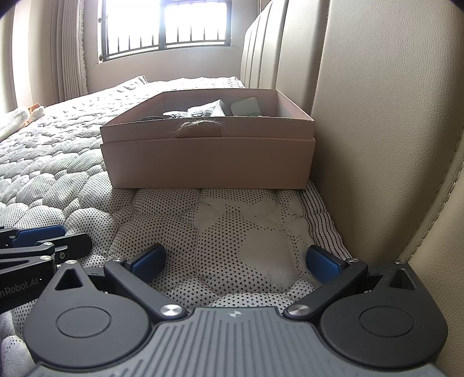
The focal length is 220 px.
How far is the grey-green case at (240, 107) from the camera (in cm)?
35.7
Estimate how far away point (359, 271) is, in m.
0.074
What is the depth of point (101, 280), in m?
0.073
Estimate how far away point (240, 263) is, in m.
0.133
